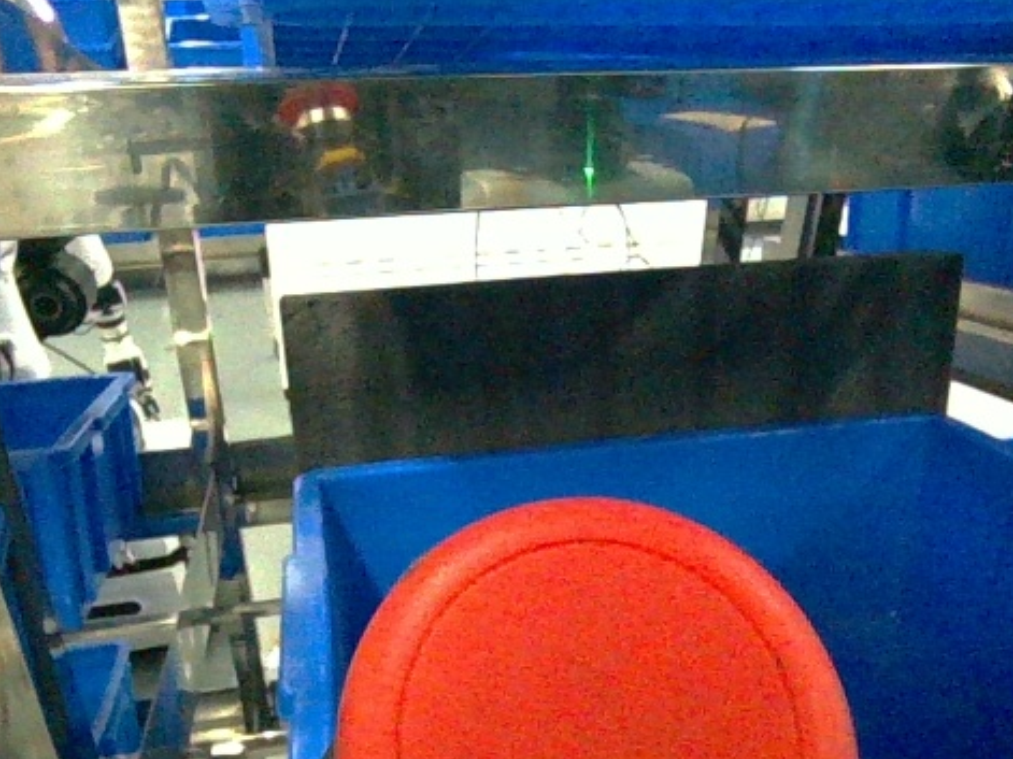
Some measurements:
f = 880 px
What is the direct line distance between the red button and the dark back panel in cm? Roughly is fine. about 53 cm
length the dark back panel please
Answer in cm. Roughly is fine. about 47 cm
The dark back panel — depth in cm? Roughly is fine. about 58 cm
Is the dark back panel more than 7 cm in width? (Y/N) Y
